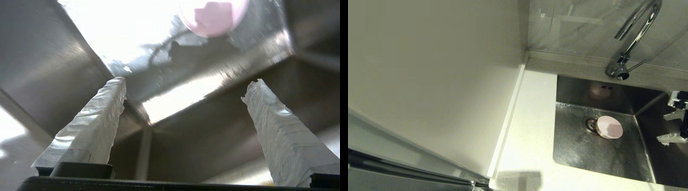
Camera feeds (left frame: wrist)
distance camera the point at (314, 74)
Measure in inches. It's roughly 11.4 in from the lens.
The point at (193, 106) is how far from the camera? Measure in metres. Roughly 0.409 m from the viewpoint.
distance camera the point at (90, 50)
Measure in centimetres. Approximately 35.9 cm.
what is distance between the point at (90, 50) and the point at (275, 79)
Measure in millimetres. 385 mm
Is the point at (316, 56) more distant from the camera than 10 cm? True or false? true
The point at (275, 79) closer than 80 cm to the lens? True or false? true
